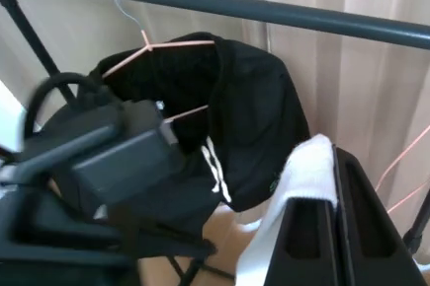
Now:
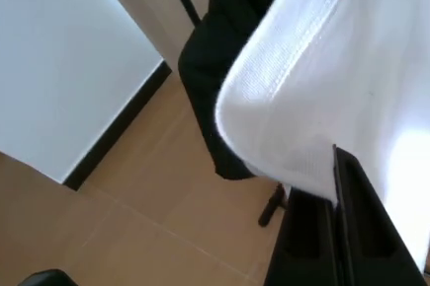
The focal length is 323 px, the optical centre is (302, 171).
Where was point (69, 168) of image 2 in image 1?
out of view
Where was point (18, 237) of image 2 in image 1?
out of view
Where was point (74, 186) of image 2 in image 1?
out of view
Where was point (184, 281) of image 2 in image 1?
out of view
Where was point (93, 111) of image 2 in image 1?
out of view
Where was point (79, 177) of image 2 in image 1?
out of view
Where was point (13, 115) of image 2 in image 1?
out of view
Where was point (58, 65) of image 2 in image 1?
out of view
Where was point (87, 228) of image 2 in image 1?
out of view
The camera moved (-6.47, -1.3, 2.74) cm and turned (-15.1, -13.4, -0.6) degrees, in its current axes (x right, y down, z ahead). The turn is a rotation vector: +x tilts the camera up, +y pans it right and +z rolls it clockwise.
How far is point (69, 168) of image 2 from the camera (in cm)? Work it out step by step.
In image 1: out of view, so can't triangulate
Depth by eye ≈ 160.8 cm
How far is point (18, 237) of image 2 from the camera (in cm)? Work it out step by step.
In image 1: out of view, so can't triangulate
Depth by eye ≈ 161.3 cm
